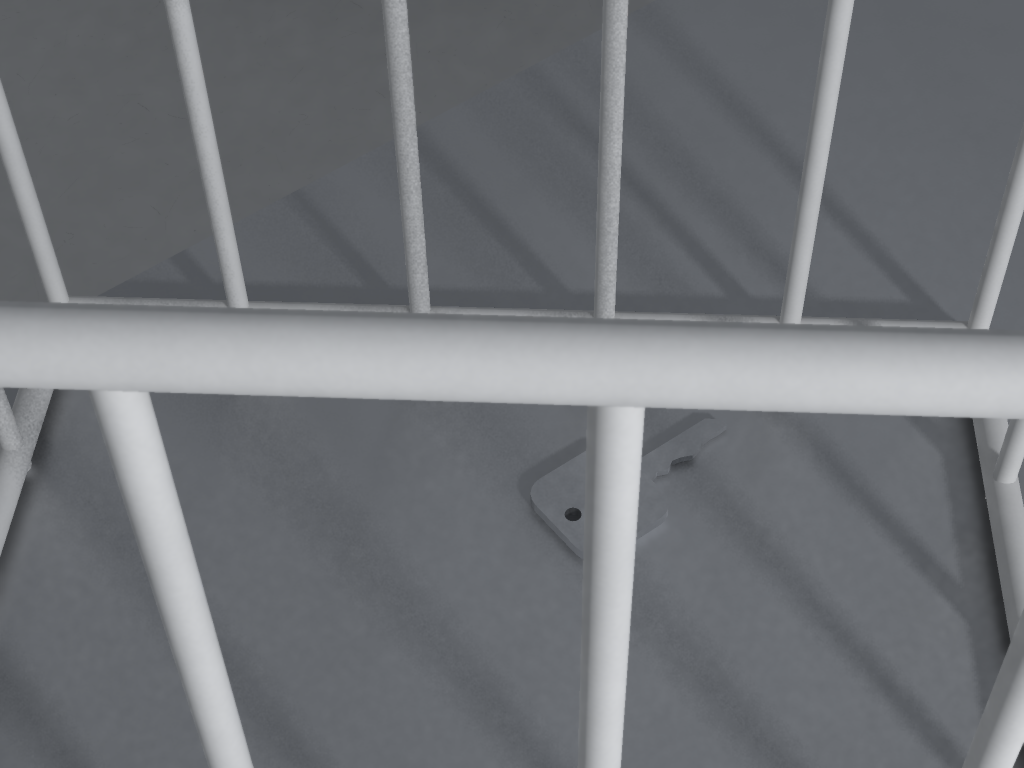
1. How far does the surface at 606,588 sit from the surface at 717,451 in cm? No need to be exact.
around 23 cm
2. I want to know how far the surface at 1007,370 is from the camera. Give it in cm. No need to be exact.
around 14 cm
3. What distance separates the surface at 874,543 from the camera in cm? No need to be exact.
around 38 cm
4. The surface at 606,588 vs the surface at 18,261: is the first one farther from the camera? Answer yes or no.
no
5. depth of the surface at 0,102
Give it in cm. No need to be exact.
around 38 cm
